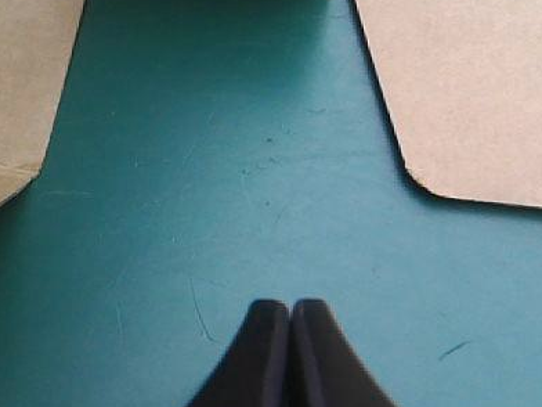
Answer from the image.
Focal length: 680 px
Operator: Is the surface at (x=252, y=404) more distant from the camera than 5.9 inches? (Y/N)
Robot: N
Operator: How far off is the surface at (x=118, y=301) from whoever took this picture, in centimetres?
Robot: 22.8 centimetres
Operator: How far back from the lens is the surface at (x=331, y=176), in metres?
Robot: 0.245 metres
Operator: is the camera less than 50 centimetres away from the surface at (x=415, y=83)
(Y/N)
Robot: Y
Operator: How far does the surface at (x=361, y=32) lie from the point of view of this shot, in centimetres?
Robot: 26.7 centimetres
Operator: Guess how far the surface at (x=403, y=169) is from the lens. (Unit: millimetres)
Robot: 247 millimetres
